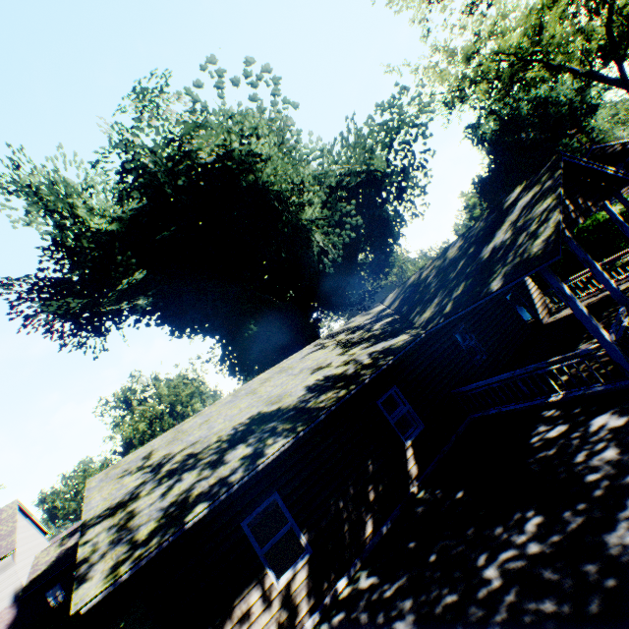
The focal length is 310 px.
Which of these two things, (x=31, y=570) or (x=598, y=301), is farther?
(x=31, y=570)

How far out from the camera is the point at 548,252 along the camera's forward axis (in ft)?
23.6

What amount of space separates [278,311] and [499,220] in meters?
16.6

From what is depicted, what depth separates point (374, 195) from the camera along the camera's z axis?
78.2 feet

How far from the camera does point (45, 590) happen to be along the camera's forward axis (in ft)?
85.7

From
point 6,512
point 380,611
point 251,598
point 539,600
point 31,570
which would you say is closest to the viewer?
point 539,600

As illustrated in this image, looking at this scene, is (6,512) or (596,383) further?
(6,512)

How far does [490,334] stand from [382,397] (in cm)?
685

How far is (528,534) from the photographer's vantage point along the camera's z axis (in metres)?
5.60

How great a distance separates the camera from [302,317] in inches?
1025

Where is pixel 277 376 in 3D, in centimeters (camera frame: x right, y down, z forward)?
(-148, 251, 1266)

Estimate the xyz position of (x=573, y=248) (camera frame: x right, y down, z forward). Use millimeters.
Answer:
(7514, -1925, 9125)

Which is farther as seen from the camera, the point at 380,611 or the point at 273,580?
the point at 273,580

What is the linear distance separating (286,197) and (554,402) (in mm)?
14541

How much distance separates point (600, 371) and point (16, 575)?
41.7m

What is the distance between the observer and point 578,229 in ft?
57.2

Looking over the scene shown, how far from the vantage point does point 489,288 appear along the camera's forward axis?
27.8 feet

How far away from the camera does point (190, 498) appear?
6.45 meters

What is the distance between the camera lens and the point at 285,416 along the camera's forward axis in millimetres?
8461

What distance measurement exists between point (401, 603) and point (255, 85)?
2647 centimetres

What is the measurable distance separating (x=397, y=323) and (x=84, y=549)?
436 inches

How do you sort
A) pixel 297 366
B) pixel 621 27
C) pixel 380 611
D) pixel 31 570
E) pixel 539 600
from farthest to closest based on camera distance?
pixel 31 570
pixel 621 27
pixel 297 366
pixel 380 611
pixel 539 600

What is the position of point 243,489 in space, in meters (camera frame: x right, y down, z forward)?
(-1.69, 4.16, 7.46)
